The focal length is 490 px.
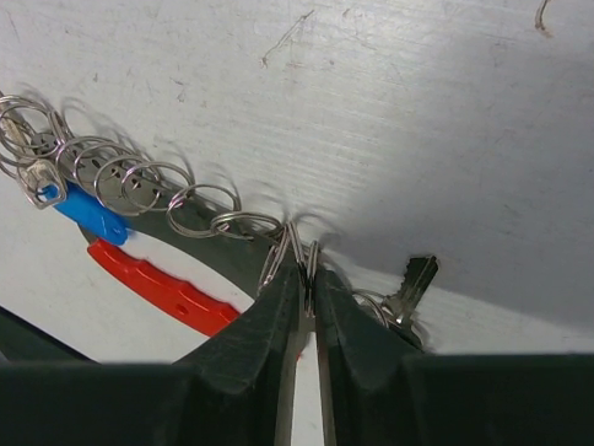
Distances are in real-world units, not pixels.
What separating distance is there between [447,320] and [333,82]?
8.2 centimetres

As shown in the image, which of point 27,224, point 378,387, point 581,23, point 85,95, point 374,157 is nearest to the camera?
point 378,387

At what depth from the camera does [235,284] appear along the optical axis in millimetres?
194

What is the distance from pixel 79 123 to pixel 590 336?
7.24 inches

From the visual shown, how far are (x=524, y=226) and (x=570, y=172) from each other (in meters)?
0.018

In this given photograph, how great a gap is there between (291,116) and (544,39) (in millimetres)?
64

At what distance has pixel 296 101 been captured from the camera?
0.126 meters

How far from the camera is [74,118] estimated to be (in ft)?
0.605

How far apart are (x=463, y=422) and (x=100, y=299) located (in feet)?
0.963

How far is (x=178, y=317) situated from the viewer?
0.777 ft

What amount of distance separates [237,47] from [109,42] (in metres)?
0.049

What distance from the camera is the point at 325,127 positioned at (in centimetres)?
12.7

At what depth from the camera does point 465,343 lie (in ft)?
0.500

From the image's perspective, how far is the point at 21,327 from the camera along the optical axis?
1.440 ft

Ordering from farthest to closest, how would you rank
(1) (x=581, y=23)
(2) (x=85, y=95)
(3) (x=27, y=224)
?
(3) (x=27, y=224) > (2) (x=85, y=95) > (1) (x=581, y=23)

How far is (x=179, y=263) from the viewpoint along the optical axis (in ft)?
0.701

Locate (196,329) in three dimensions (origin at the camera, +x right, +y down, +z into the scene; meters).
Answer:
(-0.048, 0.051, 0.236)

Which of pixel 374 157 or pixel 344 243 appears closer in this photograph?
pixel 374 157

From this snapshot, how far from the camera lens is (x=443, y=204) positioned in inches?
4.84

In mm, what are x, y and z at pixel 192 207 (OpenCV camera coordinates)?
(-38, -6, 175)

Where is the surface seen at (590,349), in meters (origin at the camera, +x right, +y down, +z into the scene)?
(0.080, 0.034, 0.128)

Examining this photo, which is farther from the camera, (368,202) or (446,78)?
(368,202)

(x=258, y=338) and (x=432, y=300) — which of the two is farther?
(x=432, y=300)
